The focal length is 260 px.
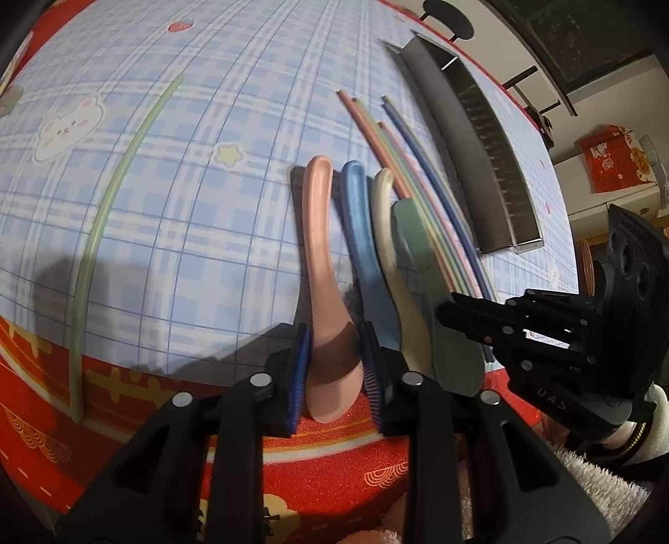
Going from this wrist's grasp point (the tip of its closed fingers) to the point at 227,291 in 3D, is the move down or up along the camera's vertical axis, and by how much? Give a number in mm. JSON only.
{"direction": "up", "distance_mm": 23}

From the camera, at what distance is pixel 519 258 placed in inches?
10.07

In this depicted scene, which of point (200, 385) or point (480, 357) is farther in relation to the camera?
point (480, 357)

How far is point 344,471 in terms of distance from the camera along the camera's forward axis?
126 mm

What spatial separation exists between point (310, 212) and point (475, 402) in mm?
117

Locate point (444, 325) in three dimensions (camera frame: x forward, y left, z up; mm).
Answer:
(158, -73, -38)

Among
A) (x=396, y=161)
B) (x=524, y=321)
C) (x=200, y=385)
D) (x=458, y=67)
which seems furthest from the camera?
(x=458, y=67)

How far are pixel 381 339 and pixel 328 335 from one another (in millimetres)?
38

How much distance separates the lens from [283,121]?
0.489 feet

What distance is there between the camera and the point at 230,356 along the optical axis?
115mm

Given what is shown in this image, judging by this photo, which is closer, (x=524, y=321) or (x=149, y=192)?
(x=149, y=192)

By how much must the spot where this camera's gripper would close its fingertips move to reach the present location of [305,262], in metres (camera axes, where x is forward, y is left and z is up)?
(0.010, 0.016, 0.038)

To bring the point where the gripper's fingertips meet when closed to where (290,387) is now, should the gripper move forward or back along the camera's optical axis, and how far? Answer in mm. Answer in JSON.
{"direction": "back", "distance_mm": 54}

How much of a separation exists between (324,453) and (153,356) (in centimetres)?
10.9

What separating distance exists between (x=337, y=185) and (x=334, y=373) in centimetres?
11.1

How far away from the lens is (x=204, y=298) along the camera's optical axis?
0.11 m

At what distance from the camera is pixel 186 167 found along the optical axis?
0.389ft

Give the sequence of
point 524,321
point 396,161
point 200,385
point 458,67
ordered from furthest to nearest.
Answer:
point 458,67, point 396,161, point 524,321, point 200,385

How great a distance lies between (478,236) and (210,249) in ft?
0.72

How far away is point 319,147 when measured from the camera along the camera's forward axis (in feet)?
0.52

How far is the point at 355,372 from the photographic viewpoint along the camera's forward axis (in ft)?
0.40

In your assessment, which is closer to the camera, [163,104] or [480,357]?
[163,104]

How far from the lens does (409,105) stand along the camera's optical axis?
213 millimetres

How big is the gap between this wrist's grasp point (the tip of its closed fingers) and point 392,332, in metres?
0.04

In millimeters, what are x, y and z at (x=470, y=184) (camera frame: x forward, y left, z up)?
(209, -128, 79)

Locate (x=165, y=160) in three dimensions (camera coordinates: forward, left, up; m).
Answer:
(0.113, 0.095, 0.061)

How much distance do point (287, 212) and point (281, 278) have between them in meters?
0.04
